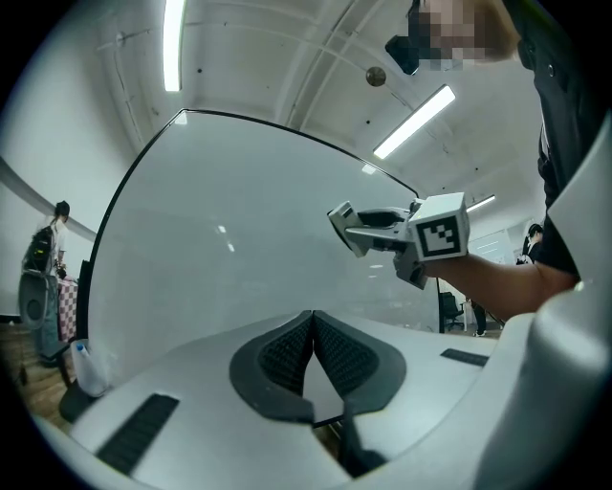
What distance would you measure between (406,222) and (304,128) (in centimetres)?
283.1

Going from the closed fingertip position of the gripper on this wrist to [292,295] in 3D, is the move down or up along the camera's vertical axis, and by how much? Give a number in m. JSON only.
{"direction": "down", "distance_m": 0.061}

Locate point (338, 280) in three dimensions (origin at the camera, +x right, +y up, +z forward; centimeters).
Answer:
(8.1, -9.6, 35.9)

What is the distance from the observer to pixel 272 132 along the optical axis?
454 mm

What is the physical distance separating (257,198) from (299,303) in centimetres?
27.6

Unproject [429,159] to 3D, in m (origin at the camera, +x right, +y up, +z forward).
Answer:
(2.748, 1.882, 2.356)

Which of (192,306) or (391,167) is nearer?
(192,306)

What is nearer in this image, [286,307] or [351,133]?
[286,307]

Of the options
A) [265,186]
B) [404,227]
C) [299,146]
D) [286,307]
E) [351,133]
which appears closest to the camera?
[404,227]

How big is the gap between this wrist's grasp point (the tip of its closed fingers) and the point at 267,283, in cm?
20.9

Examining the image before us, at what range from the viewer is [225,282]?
26.5 centimetres

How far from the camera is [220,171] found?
1.094 ft

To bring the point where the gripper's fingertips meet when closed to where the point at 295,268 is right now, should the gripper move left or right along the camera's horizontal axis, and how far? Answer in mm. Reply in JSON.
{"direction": "left", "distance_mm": 34}

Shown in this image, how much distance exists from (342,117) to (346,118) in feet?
0.233

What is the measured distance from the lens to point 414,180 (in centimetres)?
306.4

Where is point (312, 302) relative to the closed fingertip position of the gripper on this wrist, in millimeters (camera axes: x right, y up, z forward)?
(5, -83, 207)

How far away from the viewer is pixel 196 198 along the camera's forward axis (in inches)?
11.41

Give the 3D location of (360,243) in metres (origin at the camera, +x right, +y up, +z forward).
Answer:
(0.100, 0.000, 0.255)

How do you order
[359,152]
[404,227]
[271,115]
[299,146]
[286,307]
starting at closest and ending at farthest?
[404,227], [286,307], [299,146], [271,115], [359,152]

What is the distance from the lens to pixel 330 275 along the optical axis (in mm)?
356

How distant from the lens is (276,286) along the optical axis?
300 millimetres

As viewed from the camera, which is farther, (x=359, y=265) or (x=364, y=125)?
(x=364, y=125)

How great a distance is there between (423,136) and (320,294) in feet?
11.511

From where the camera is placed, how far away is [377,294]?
15.52 inches

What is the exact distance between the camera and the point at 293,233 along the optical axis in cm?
35.4

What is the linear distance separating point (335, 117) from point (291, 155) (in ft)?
8.061

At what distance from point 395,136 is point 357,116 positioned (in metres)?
1.015
